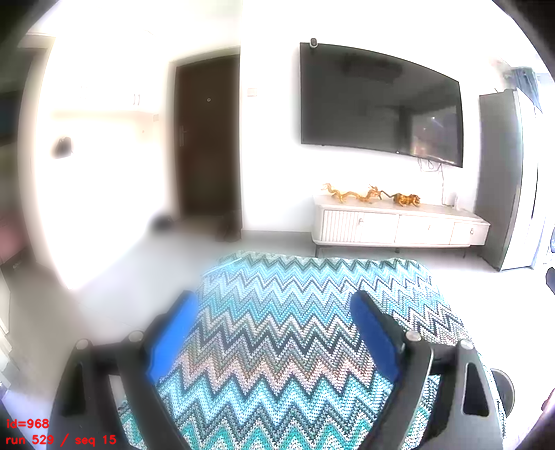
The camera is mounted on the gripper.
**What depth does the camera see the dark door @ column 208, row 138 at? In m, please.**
2.18 meters

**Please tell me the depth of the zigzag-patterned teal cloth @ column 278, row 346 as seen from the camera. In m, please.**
0.32 meters

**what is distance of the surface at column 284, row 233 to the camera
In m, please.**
1.82 meters

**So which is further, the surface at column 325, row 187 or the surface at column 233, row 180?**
The surface at column 233, row 180

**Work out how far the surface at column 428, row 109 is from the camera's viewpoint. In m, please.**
1.22 meters

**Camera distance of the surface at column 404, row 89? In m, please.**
1.20 meters

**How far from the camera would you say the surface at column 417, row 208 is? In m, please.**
1.44 meters

